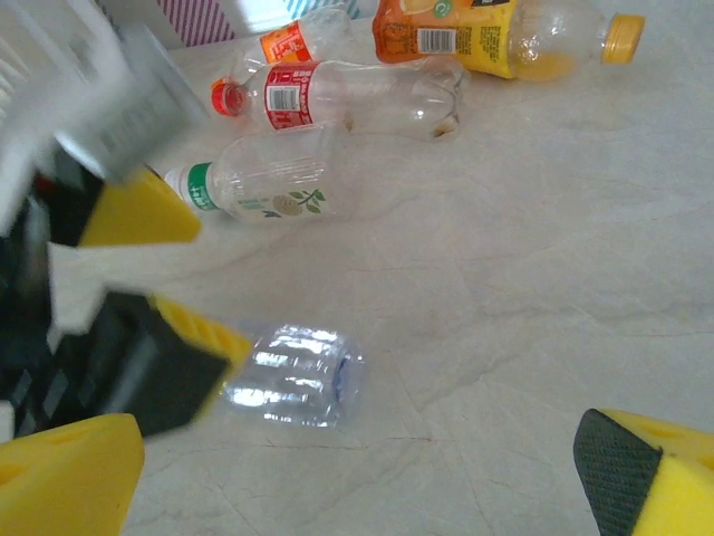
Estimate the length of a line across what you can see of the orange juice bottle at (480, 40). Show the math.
Physical size ≈ 20.1 cm
Edges: (375, 40), (638, 40)
Apparent size = 638 - 375 = 263 px
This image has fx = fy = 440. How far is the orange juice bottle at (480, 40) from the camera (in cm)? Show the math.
Distance = focal length · physical size / apparent size = 440 · 20.1 / 263 = 33.6 cm
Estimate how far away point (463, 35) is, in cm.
34.1
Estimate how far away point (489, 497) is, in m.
0.219
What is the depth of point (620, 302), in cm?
24.6
